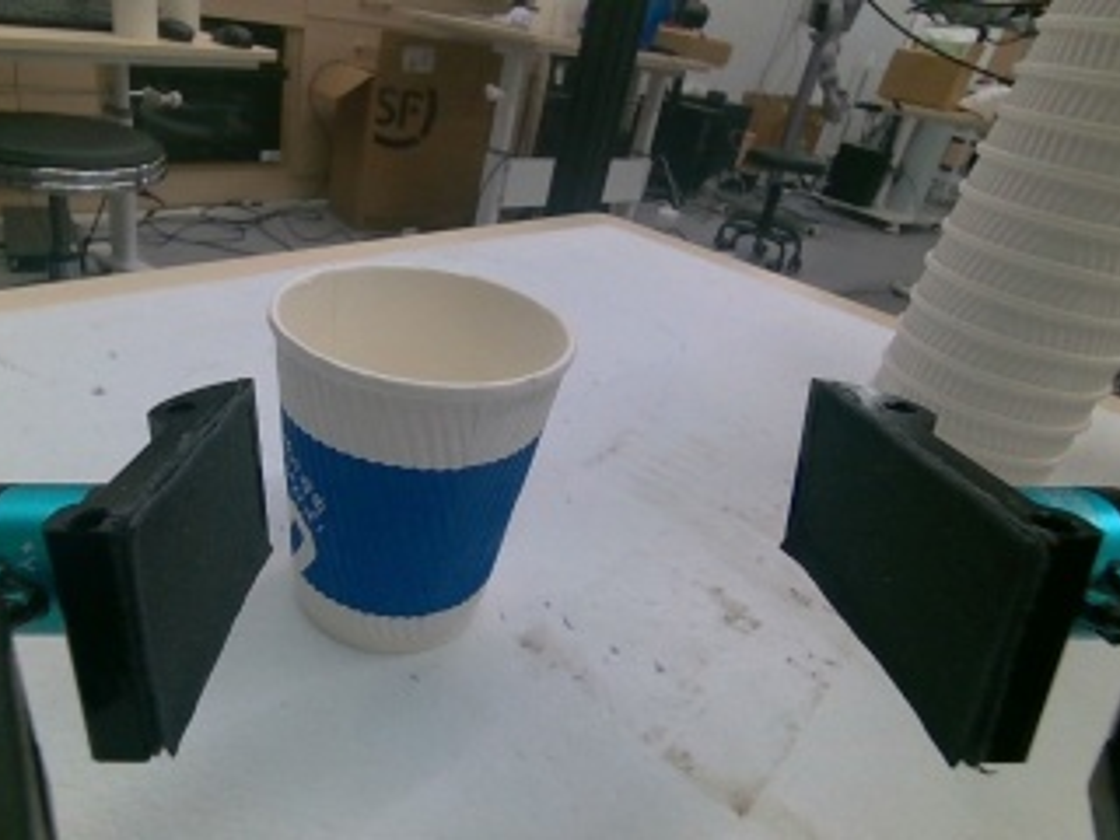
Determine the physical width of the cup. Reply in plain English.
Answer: The width of the cup is 6.2cm.
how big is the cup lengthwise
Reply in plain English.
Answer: Judging from the image, the cup is about 11.0cm long.
